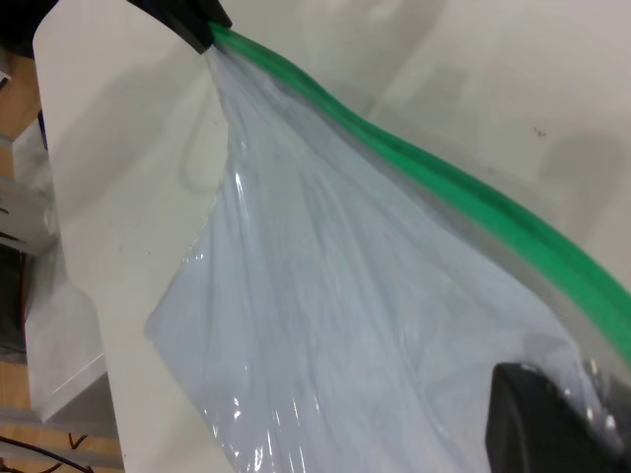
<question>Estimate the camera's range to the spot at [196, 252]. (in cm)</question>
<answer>around 39.3 cm</answer>
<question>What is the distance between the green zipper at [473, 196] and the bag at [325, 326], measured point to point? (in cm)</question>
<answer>around 10.1 cm</answer>
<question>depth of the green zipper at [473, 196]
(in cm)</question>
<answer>around 29.4 cm</answer>
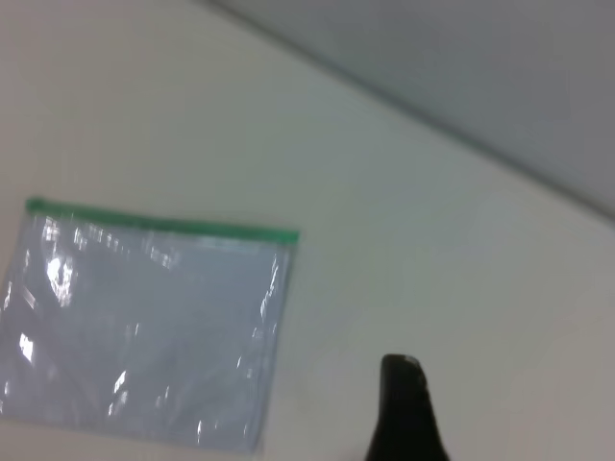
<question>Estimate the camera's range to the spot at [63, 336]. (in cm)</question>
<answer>around 63.8 cm</answer>
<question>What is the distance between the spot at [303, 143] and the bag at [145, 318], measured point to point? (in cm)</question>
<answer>around 27.5 cm</answer>
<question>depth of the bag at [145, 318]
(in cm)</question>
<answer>around 64.3 cm</answer>
